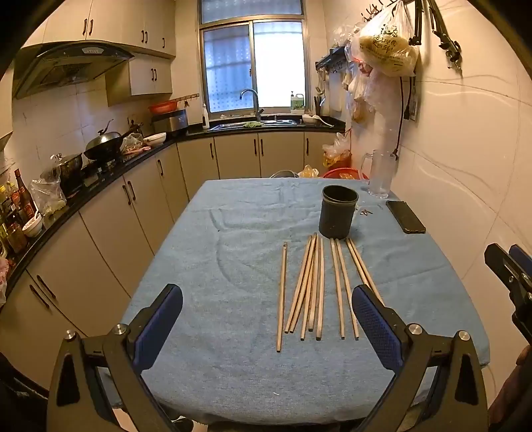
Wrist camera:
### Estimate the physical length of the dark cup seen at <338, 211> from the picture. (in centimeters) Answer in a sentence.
The actual length of the dark cup seen at <338, 211> is close to 12.4 centimeters.

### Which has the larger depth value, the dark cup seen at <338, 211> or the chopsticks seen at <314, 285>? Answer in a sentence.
Between the dark cup seen at <338, 211> and the chopsticks seen at <314, 285>, the more distant from the lens is the dark cup.

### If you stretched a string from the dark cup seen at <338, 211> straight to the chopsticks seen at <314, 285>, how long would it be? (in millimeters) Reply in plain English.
Straight-line distance, the dark cup seen at <338, 211> to the chopsticks seen at <314, 285>: 163 millimeters.

